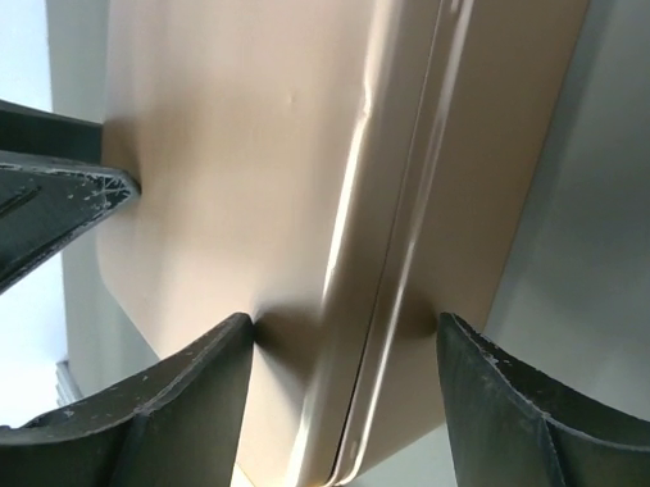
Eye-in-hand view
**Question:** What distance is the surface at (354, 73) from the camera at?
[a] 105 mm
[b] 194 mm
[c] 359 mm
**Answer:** a

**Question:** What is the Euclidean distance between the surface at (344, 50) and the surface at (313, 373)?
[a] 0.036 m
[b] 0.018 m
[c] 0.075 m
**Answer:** c

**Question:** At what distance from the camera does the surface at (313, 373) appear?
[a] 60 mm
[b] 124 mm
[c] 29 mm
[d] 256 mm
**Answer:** b

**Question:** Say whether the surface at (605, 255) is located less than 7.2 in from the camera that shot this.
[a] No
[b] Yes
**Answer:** b

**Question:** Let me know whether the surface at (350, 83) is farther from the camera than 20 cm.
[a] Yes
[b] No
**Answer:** b

